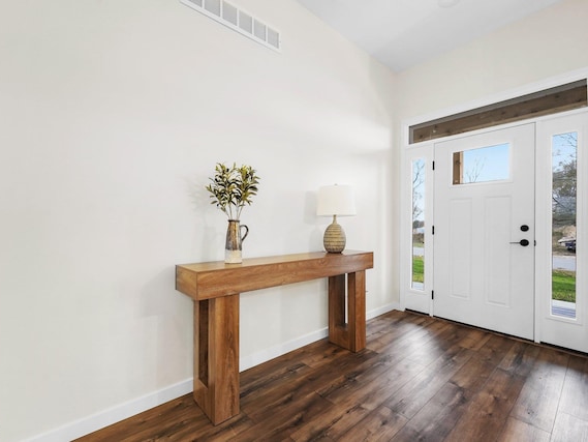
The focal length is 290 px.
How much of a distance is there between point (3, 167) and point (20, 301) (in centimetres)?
67

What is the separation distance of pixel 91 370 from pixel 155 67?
1.86m

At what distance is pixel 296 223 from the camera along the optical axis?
2.66 metres

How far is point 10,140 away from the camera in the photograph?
149 centimetres

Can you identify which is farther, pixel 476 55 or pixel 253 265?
pixel 476 55

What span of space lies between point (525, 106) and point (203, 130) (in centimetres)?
310

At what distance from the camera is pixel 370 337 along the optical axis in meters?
2.85

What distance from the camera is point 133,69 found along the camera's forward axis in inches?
71.9

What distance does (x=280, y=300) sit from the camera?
8.39ft

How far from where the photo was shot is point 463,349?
2547mm

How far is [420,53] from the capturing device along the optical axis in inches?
132

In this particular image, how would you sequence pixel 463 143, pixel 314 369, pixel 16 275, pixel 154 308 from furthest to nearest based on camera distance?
pixel 463 143, pixel 314 369, pixel 154 308, pixel 16 275

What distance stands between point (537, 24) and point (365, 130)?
6.04 feet

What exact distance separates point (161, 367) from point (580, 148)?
12.3 feet

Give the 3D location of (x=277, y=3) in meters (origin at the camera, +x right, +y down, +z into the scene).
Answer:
(-0.14, -1.90, 2.54)

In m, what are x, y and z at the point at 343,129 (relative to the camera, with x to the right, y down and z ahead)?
(0.54, -0.98, 3.10)

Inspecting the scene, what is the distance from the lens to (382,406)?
1783 mm

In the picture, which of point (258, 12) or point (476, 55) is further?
point (476, 55)

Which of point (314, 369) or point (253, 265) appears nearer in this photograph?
point (253, 265)

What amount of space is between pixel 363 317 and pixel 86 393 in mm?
2026

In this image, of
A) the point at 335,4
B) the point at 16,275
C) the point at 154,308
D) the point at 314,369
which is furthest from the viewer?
the point at 335,4

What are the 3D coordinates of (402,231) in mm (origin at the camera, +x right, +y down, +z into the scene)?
(1415, 135, 3678)

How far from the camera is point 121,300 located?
177 centimetres
